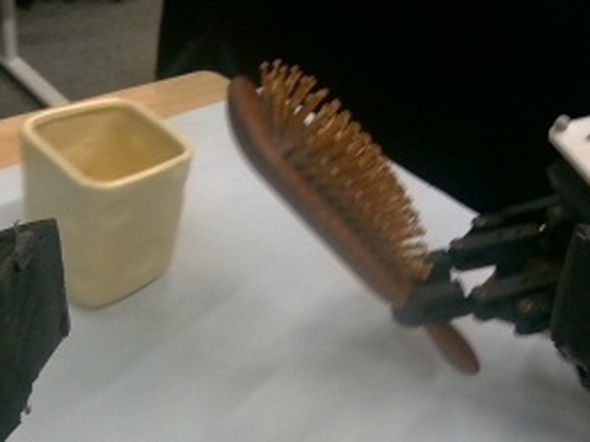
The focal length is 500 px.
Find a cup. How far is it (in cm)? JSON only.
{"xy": [106, 159], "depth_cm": 35.4}
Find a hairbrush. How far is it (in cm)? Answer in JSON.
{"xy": [357, 211], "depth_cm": 21.8}
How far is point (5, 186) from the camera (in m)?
0.401
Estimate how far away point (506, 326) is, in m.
0.426
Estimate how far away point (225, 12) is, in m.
1.424
